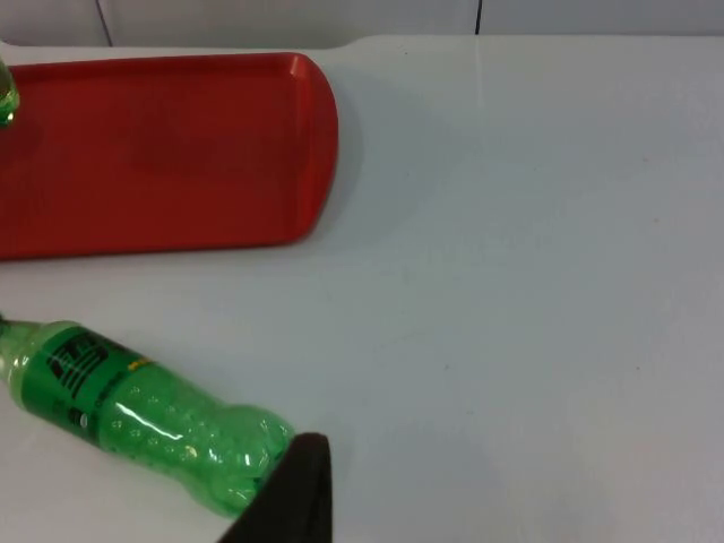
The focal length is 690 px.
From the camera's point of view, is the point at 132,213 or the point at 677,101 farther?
the point at 677,101

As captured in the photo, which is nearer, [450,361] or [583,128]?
[450,361]

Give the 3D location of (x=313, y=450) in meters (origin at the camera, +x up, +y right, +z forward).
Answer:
(-0.025, -0.007, 0.107)

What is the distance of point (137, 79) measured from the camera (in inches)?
26.96

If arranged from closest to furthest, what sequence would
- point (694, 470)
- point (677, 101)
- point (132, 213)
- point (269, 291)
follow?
point (694, 470), point (269, 291), point (132, 213), point (677, 101)

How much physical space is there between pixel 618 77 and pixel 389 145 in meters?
0.242

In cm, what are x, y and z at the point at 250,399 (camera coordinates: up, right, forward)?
(-7.1, -7.2, 45.0)

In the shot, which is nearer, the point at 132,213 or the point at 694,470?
the point at 694,470

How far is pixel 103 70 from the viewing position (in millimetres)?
687

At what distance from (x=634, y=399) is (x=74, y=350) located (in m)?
0.345

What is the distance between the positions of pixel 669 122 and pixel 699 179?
0.077m

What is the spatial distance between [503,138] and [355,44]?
21.0cm

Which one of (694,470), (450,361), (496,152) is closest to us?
(694,470)

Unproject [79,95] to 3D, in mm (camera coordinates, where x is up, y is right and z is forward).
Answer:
(189, -270, 670)

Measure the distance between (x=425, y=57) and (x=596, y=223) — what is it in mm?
271

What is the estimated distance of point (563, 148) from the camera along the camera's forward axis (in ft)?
1.980

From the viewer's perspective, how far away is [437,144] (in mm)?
612

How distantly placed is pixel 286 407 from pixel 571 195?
294mm

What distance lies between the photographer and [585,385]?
0.450m

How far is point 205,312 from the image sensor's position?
49.7 cm

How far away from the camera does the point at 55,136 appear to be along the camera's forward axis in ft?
2.063

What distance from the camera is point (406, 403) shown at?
0.445 m

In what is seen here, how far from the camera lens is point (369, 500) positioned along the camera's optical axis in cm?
40.3
